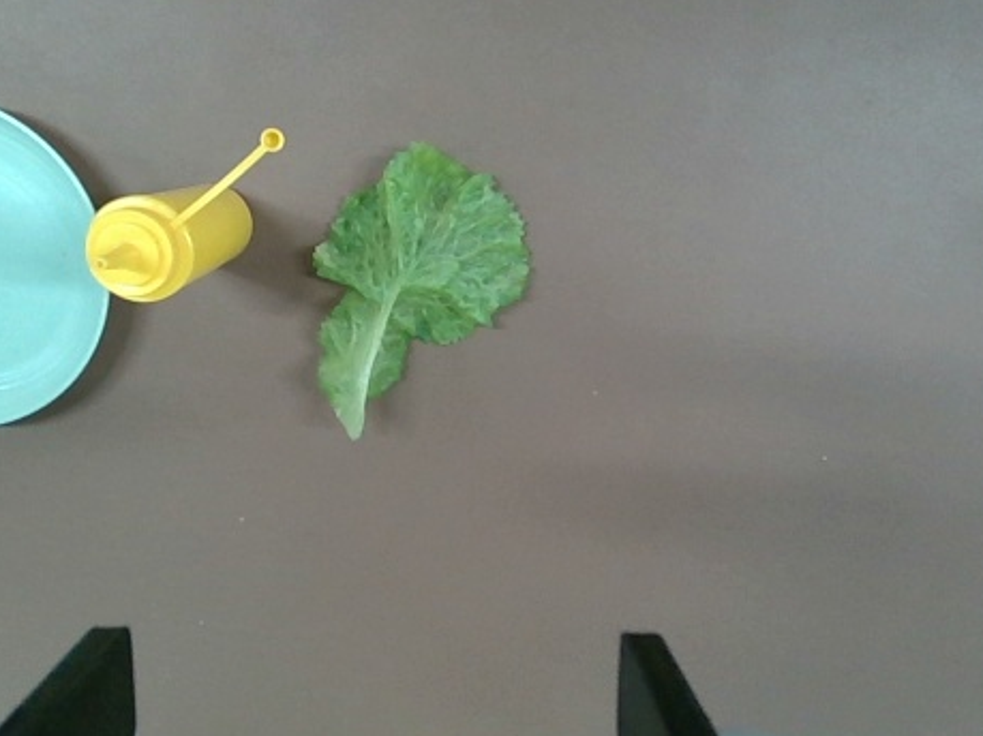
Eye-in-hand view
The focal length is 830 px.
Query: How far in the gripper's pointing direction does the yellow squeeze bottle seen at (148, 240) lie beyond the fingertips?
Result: 19.9 centimeters
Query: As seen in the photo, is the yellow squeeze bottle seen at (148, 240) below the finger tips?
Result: no
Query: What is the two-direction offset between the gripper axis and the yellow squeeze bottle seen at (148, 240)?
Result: 11.0 centimeters left; 8.4 centimeters up
